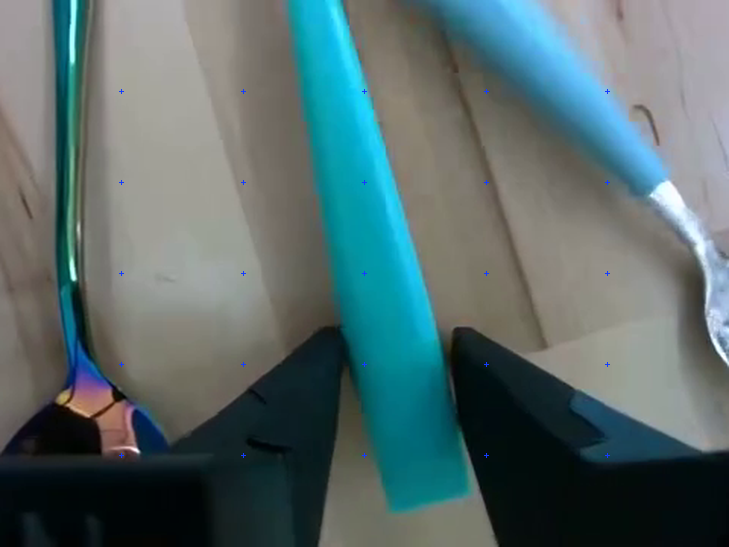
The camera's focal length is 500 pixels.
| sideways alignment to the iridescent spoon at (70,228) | left: 0.07 m |
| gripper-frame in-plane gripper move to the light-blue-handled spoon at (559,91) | right: 0.03 m and up: 0.06 m |
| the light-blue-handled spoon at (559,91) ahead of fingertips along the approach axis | 0.01 m |
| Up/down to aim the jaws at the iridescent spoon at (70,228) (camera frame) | up |
